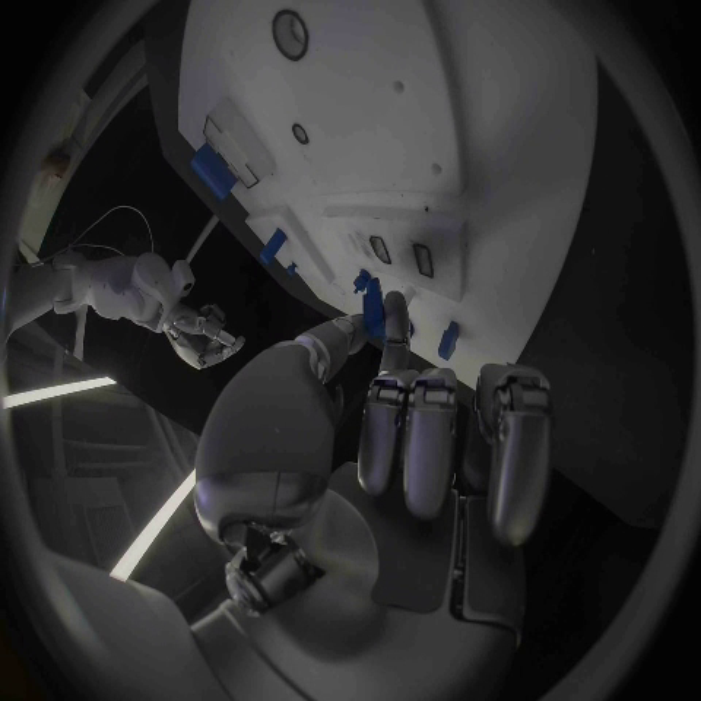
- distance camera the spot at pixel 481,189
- 6.6 centimetres
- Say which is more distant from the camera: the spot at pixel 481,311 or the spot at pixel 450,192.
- The spot at pixel 481,311
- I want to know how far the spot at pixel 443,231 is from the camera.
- 9.1 centimetres
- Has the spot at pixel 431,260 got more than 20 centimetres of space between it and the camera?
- No
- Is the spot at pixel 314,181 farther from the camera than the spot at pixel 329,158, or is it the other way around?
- The spot at pixel 314,181
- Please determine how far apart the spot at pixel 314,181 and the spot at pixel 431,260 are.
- 9.3 centimetres
